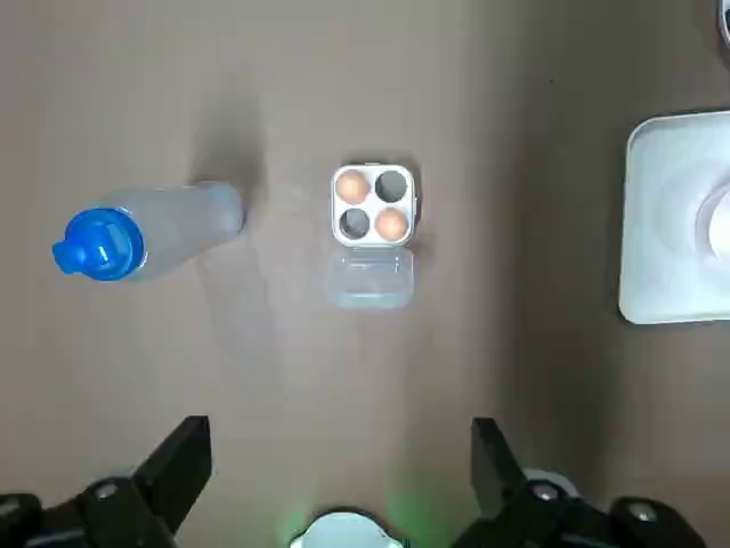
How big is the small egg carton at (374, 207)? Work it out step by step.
Physical size ≈ 10.5 cm
Endpoints: (374, 163), (374, 247)
Size in pixels = 247 - 163 = 84 px
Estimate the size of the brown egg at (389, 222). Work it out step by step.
Physical size ≈ 4.0 cm
Endpoints: (380, 214), (403, 236)
Size in pixels = sqrt((403 - 380)^2 + (236 - 214)^2) = 32 px
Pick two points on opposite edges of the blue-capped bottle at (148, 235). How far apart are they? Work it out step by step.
Physical size ≈ 8.4 cm
Endpoints: (144, 189), (152, 277)
Size in pixels = sqrt((152 - 144)^2 + (277 - 189)^2) = 88 px
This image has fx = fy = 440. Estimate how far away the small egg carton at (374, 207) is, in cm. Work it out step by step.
Distance = focal length * physical size / size in pixels = 440 * 10.5 / 84 = 55.0 cm
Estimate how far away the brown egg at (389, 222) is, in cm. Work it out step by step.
Distance = focal length * physical size / size in pixels = 440 * 4.0 / 32 = 55.0 cm
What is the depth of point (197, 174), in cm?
59.6
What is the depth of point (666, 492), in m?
0.670
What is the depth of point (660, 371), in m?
0.623
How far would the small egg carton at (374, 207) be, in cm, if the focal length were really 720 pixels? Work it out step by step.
Distance = focal length * physical size / size in pixels = 720 * 10.5 / 84 = 90.0 cm
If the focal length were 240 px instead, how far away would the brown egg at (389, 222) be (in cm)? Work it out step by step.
Distance = focal length * physical size / size in pixels = 240 * 4.0 / 32 = 30.0 cm
